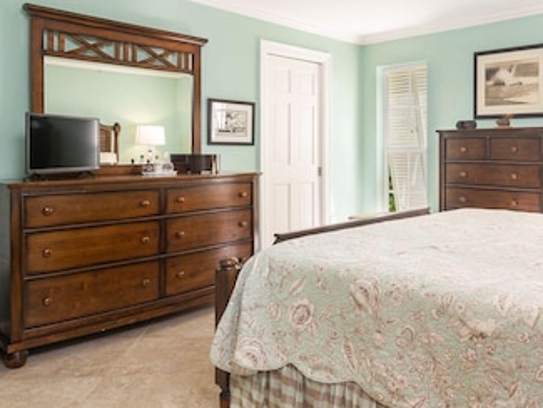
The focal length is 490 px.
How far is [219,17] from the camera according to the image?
4352 millimetres

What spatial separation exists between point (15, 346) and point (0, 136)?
4.31ft

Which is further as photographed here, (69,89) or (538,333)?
(69,89)

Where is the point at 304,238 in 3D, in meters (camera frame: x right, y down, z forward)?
(0.16, 0.15, 2.26)

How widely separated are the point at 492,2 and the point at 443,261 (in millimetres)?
3338

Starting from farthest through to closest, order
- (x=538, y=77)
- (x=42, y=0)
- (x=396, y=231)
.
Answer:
(x=538, y=77), (x=42, y=0), (x=396, y=231)

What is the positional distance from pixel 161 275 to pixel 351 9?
292cm

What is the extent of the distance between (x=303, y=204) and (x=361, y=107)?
1448mm

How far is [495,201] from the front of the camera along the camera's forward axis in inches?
157

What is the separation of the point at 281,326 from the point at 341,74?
413 centimetres

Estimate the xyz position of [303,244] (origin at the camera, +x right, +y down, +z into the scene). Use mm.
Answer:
(147, 169, 2115)

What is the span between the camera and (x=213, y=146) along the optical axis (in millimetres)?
4393

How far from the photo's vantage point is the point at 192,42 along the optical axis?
4.05 m

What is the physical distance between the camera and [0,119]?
337 cm

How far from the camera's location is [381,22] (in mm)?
4914

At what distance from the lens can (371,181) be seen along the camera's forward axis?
18.7ft

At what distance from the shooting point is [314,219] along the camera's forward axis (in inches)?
214

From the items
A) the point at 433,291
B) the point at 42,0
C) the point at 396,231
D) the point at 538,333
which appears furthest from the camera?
the point at 42,0

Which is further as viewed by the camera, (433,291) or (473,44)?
(473,44)

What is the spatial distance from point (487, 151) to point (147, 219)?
2811 mm

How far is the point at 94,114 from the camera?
3685mm

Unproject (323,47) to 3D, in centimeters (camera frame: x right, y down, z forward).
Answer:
(59, -175, 525)

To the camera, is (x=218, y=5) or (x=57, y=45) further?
(x=218, y=5)
